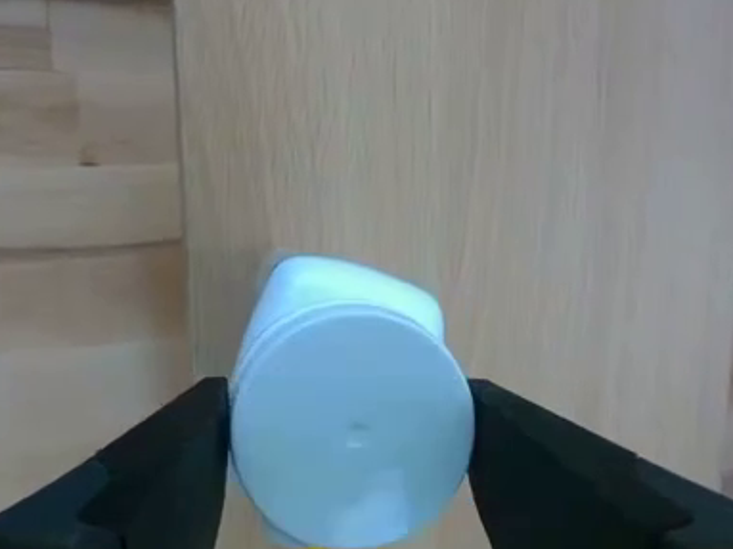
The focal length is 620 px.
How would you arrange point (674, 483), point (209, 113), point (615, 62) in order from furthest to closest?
point (615, 62)
point (209, 113)
point (674, 483)

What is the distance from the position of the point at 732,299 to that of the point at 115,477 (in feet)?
0.77

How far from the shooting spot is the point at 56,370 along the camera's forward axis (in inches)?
11.22

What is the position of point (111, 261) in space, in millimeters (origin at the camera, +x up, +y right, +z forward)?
(7, -124, 289)

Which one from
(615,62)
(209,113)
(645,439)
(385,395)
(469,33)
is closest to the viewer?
(385,395)

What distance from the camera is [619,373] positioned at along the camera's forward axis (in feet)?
0.73

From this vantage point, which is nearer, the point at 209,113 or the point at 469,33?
the point at 209,113

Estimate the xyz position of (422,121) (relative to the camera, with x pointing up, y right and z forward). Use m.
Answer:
(0.044, 0.015, 0.184)

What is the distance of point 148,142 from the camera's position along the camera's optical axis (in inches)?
11.43

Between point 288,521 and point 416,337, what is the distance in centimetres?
3.4

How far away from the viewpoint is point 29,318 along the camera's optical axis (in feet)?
0.91

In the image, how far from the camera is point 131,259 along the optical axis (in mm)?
293

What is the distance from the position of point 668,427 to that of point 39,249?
274mm

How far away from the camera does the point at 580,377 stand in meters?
0.22

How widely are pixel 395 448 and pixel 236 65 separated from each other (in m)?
0.11

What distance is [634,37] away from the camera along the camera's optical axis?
8.23 inches

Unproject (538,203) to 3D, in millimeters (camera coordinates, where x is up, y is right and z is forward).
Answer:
(22, 53, 202)

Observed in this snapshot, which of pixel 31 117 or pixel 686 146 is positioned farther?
pixel 31 117

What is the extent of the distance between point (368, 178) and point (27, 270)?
188mm

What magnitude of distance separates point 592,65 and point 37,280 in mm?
247

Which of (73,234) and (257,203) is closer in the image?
(257,203)

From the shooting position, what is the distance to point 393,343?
92mm

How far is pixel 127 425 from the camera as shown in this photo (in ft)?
0.98
